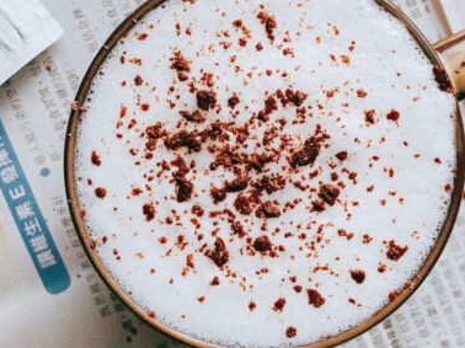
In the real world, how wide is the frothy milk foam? 87 mm
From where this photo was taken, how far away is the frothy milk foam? 273 mm
